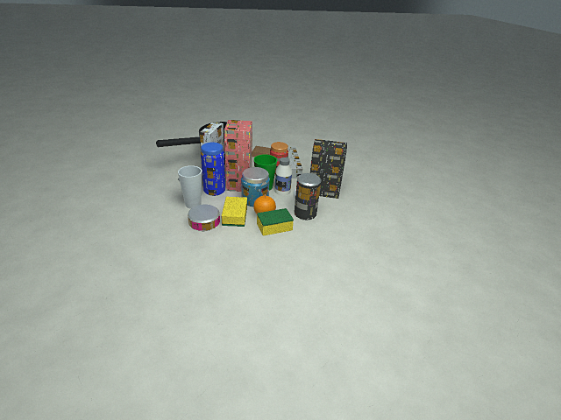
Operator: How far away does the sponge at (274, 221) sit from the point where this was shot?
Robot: 964 mm
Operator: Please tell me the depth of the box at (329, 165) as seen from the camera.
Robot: 1086 mm
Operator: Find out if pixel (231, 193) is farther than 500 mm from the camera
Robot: yes
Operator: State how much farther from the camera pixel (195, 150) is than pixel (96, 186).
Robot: 243 mm
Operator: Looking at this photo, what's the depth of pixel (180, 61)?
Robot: 2437 mm
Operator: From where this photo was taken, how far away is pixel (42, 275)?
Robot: 820 mm
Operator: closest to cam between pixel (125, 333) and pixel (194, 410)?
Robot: pixel (194, 410)
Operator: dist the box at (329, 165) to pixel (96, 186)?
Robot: 717 mm
